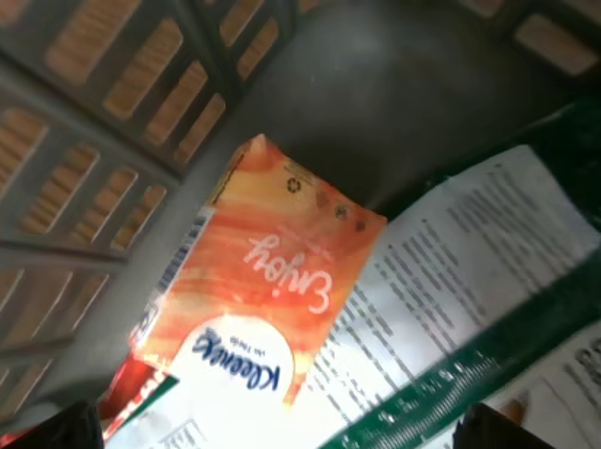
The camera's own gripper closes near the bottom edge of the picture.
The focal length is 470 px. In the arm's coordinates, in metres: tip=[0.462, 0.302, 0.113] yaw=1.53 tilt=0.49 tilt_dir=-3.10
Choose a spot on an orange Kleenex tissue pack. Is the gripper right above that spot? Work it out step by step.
Orange Kleenex tissue pack: pixel (253, 288)
Spot straight below the gripper: (279, 378)
Offset right in the image ≈ -0.007 m
Offset up in the image ≈ 0.028 m
Image right, in the arm's axes = (cos(yaw), sin(yaw)) = (cos(1.53), sin(1.53)) = (0.041, 0.999)
Image up, in the arm's axes = (-sin(yaw), cos(yaw)) = (-0.999, 0.041)
Move = offset right × image right + offset up × image up = -0.007 × (0.041, 0.999) + 0.028 × (-0.999, 0.041) = (-0.028, -0.006) m
Goal = tip + move = (0.462, 0.302) + (-0.028, -0.006) = (0.434, 0.296) m
Length of the move = √((-0.028)² + (-0.006)²) = 0.029 m
Lined up (within 0.02 m)? 0.029 ≥ 0.02, so no
